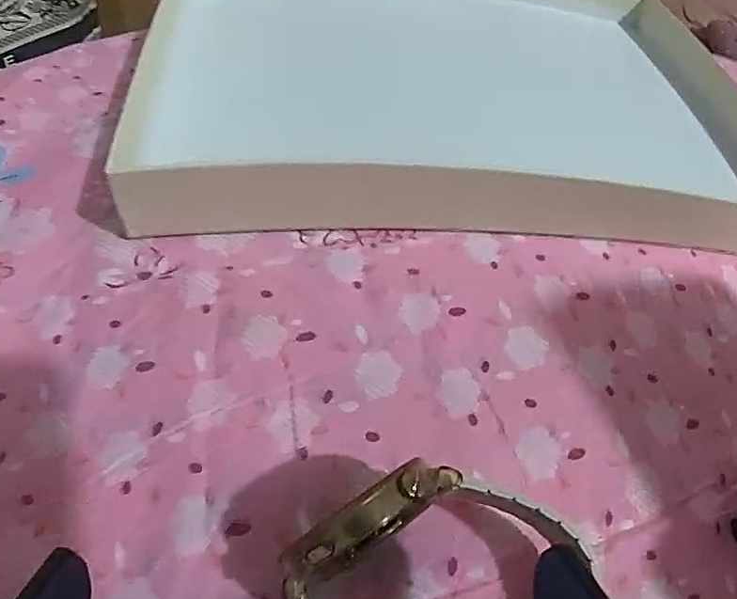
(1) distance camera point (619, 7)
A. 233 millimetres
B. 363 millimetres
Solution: B.
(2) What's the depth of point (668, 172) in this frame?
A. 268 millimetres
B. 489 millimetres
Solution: A.
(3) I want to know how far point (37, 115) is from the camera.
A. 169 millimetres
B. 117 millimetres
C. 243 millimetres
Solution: C.
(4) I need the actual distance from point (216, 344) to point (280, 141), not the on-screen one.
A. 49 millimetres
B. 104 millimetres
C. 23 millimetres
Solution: B.
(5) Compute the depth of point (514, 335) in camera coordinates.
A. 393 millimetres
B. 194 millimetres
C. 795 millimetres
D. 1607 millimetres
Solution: B.
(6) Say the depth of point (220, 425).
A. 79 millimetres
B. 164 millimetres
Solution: B.
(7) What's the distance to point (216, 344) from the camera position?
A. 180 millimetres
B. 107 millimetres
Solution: A.
